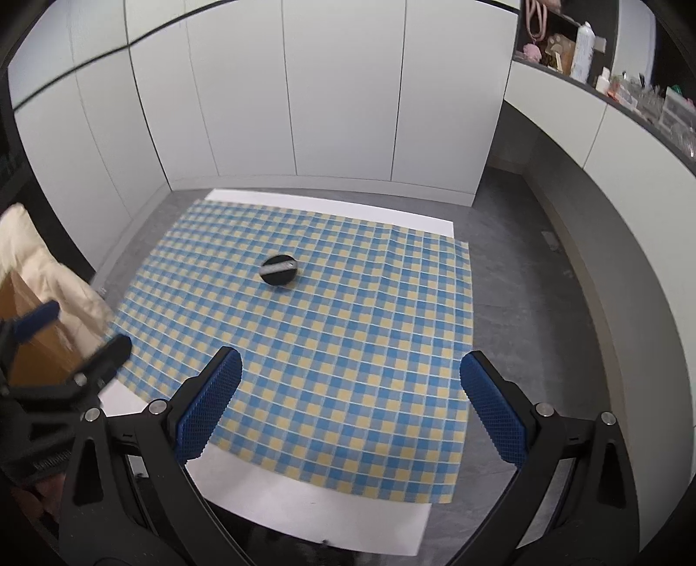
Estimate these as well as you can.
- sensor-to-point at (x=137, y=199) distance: 1117 mm.
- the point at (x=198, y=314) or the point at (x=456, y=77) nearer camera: The point at (x=198, y=314).
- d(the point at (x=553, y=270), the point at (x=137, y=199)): 2207 mm.
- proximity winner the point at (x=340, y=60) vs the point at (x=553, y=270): The point at (x=340, y=60).
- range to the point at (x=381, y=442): 256 mm.
